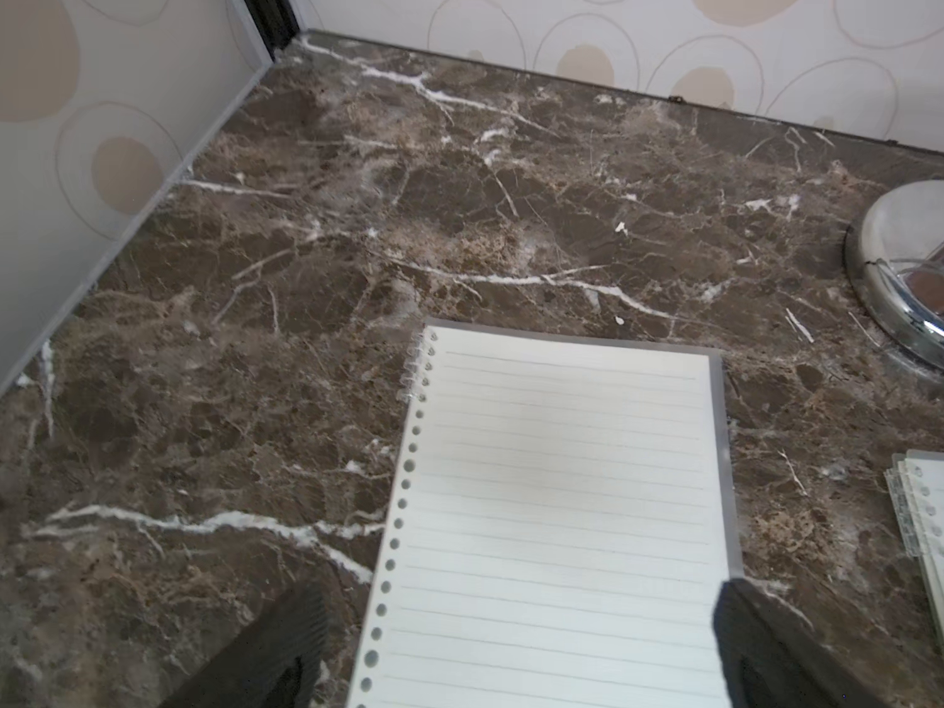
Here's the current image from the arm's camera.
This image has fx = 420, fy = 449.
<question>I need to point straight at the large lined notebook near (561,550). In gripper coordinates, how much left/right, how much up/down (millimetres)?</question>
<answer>Right: 24 mm, down: 94 mm.</answer>
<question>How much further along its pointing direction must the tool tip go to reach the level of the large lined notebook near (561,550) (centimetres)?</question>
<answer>About 9.5 cm.</answer>
